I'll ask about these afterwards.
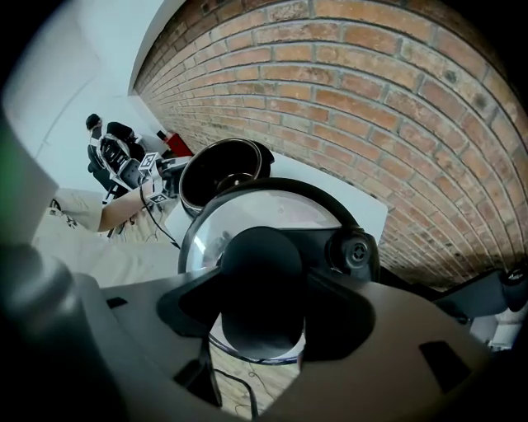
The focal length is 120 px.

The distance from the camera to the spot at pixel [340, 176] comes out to 455 mm.
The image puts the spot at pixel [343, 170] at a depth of 423 mm.
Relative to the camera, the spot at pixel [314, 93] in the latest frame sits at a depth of 266 mm.
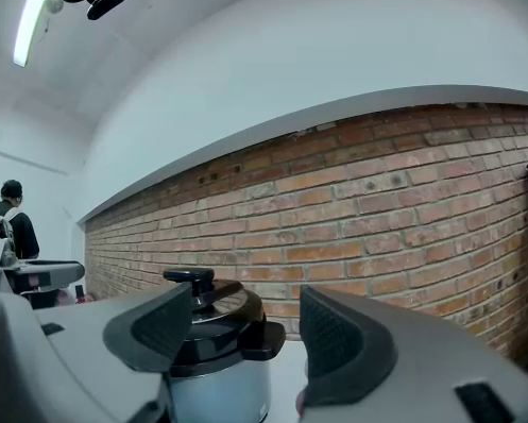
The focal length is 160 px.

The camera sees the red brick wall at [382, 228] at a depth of 426 mm.
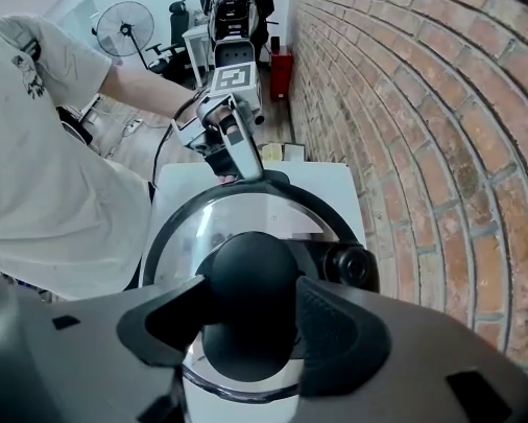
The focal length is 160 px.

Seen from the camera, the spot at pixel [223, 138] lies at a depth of 188 mm.
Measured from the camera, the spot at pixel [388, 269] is 321 mm away.
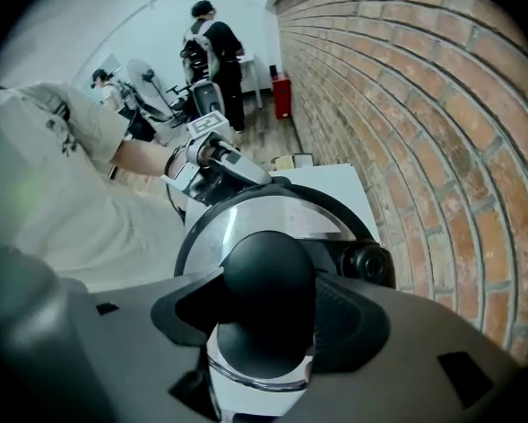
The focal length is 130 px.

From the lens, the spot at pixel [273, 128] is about 1589 mm away.
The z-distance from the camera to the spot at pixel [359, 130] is 366 mm.
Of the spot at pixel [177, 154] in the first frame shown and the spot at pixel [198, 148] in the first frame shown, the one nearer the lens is the spot at pixel [198, 148] in the first frame shown.
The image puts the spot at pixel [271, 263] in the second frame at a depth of 524 mm.
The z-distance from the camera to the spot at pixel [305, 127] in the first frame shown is 383 mm.
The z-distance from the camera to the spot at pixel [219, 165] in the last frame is 196 mm.
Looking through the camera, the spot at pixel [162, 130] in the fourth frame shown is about 2177 mm away.
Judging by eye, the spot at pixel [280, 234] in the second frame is 530 mm from the camera.
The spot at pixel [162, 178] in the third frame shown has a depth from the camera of 435 mm.
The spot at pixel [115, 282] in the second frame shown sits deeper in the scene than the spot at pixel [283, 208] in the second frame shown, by 375 mm.
